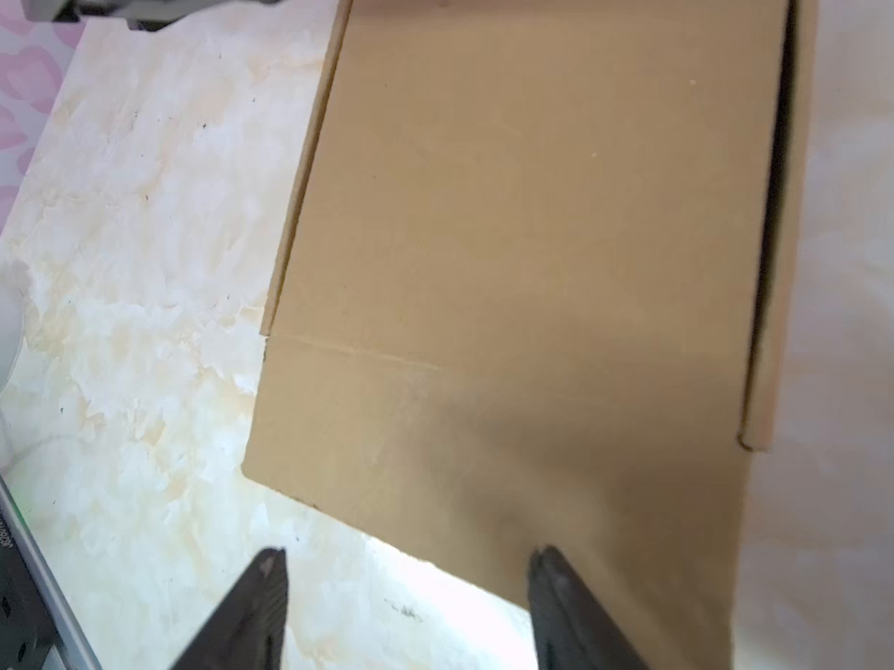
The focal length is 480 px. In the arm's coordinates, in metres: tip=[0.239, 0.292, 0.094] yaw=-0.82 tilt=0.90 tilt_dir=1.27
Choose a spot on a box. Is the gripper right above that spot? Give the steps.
Box: pixel (529, 295)
Spot straight below the gripper: (472, 545)
Gap right in the picture ≈ 0.021 m
Gap up in the picture ≈ 0.059 m
Picture right, in the arm's axes = (cos(yaw), sin(yaw)) = (cos(-0.82), sin(-0.82)) = (0.682, -0.731)
Picture up, in the arm's axes = (-sin(yaw), cos(yaw)) = (0.731, 0.682)
Move = gap right × picture right + gap up × picture up = 0.021 × (0.682, -0.731) + 0.059 × (0.731, 0.682) = (0.057, 0.025) m
New position = tip + move = (0.239, 0.292) + (0.057, 0.025) = (0.296, 0.317) m
Length of the move = √(0.057² + 0.025²) = 0.062 m
Lined up (within 0.02 m)? 0.062 ≥ 0.02, so no
